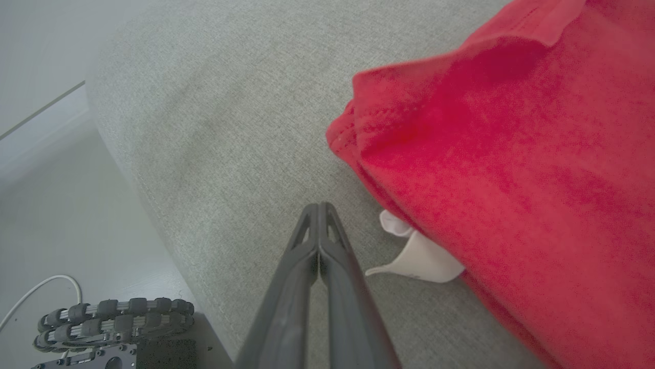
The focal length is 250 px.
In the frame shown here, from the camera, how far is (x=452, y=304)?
0.105 m

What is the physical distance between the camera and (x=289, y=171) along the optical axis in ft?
0.501

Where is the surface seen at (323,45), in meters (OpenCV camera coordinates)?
(-0.003, -0.117, 0.186)

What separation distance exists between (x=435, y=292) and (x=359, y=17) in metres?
0.201

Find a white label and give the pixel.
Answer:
(419, 256)

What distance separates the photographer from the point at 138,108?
0.228m

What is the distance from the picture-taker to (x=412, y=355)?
100mm

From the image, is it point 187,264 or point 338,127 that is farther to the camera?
point 187,264

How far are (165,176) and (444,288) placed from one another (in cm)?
19.7

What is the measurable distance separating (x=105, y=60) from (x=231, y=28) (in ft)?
0.636

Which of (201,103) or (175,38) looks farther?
(175,38)

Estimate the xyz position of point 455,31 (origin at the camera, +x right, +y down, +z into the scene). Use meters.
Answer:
(0.084, -0.113, 0.163)

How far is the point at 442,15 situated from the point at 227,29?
18.6cm

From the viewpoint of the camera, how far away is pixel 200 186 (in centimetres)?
17.1

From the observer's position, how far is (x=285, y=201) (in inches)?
5.73

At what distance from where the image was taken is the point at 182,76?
22.4 cm

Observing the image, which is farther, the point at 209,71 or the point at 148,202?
the point at 209,71

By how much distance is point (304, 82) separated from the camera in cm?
17.7
